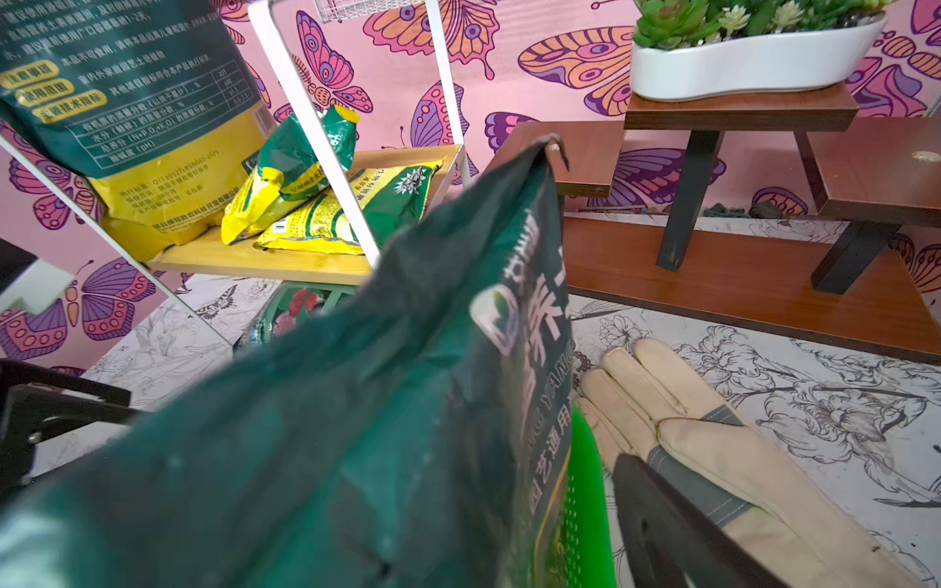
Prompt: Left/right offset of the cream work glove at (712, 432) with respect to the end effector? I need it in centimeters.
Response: 22.6 right

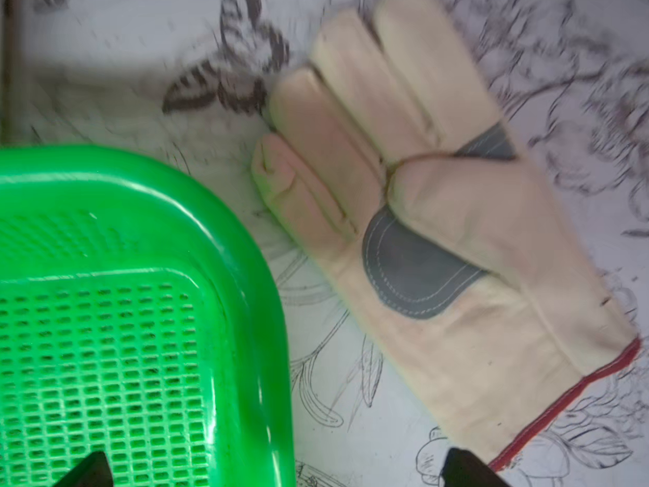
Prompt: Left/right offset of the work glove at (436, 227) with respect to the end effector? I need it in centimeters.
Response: 8.8 right

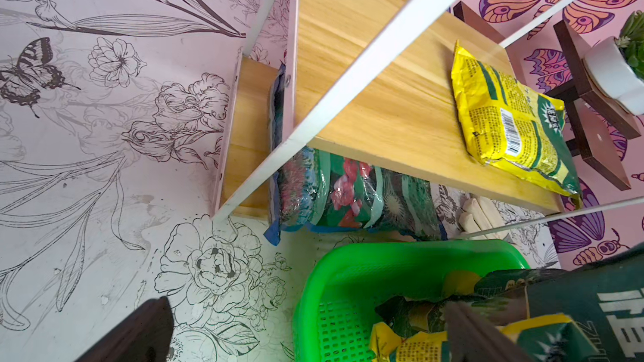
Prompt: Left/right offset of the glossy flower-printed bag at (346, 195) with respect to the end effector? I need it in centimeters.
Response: 3.9 right

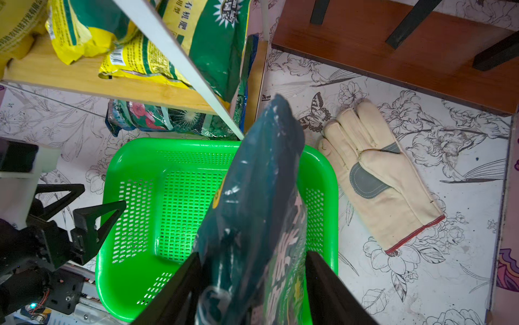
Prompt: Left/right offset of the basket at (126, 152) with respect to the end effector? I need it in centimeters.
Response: 21.9 left

